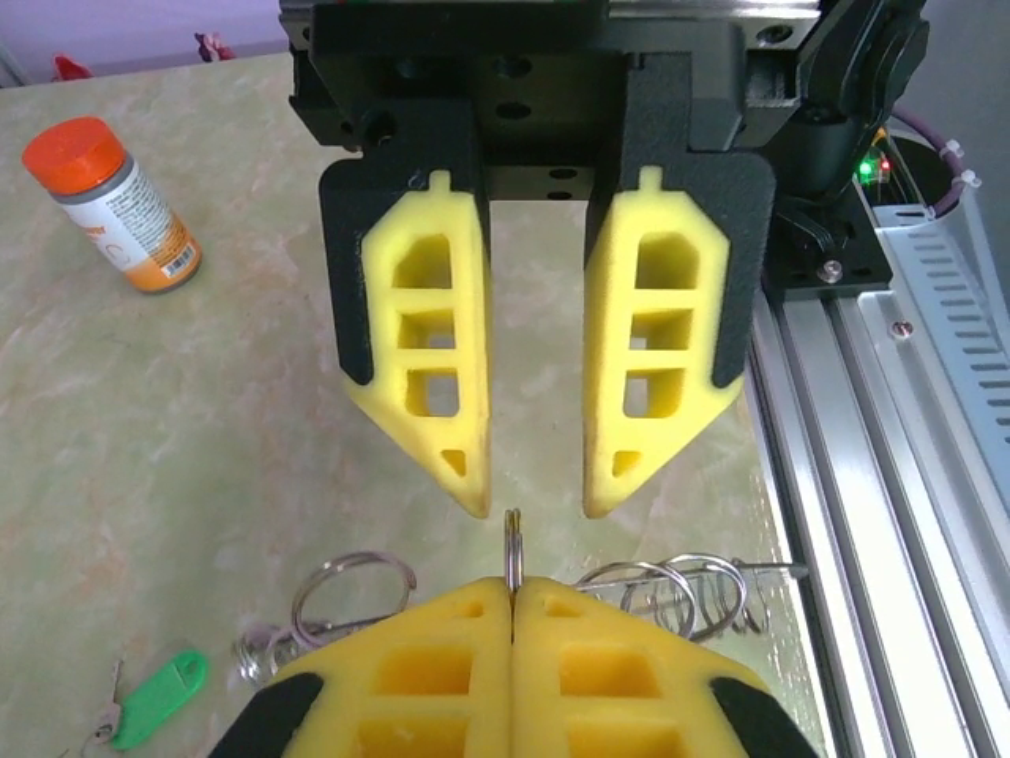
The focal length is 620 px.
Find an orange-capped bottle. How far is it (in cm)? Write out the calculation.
Pixel: (111, 207)
Edges: (84, 231), (148, 177)
Size in the image = sqrt((148 - 84)^2 + (231 - 177)^2) = 84 px
Actual size ≈ 5.2 cm
Depth = focal length * actual size / size in the image = 620 * 5.2 / 84 = 38.4 cm
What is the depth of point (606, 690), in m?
0.073
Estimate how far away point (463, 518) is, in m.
0.316
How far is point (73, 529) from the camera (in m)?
0.343
